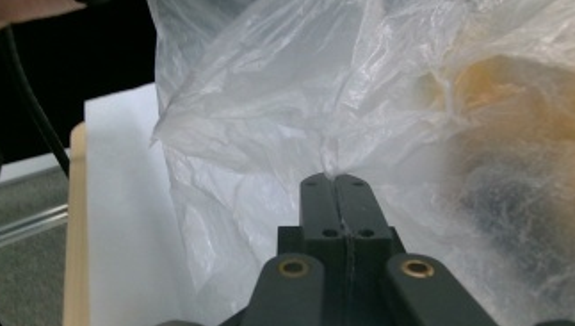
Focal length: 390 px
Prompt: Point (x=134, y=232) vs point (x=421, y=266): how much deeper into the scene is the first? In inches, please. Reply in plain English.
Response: Approximately 9.5 inches.

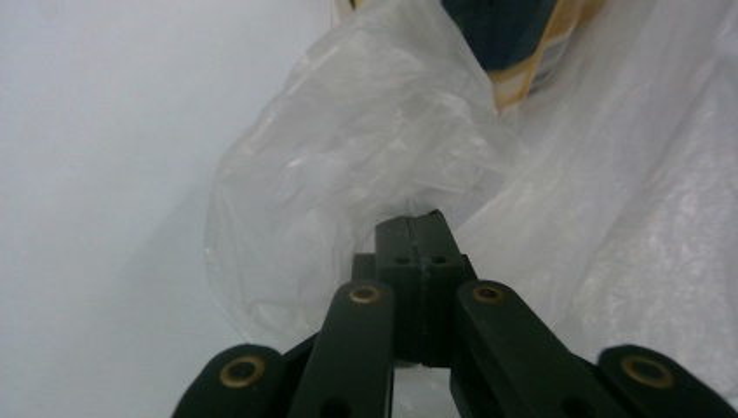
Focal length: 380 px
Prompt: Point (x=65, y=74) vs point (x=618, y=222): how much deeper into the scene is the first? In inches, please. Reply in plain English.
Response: Approximately 1.1 inches.

